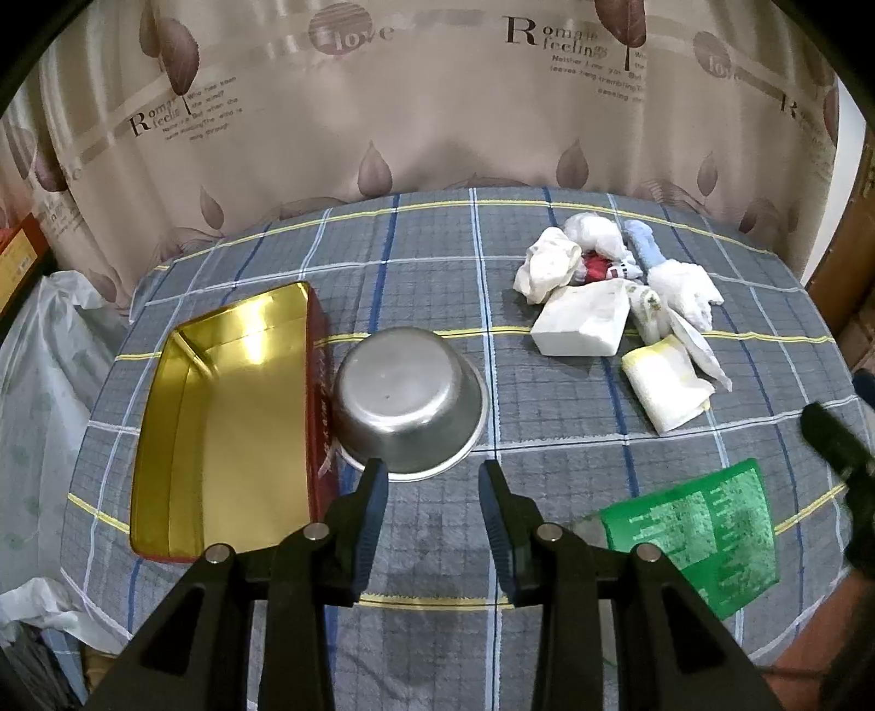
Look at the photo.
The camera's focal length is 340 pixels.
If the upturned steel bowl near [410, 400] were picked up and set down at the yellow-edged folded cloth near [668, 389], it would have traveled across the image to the right.
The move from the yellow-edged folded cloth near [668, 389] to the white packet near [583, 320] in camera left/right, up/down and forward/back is 0.076 m left, 0.053 m up and 0.012 m forward.
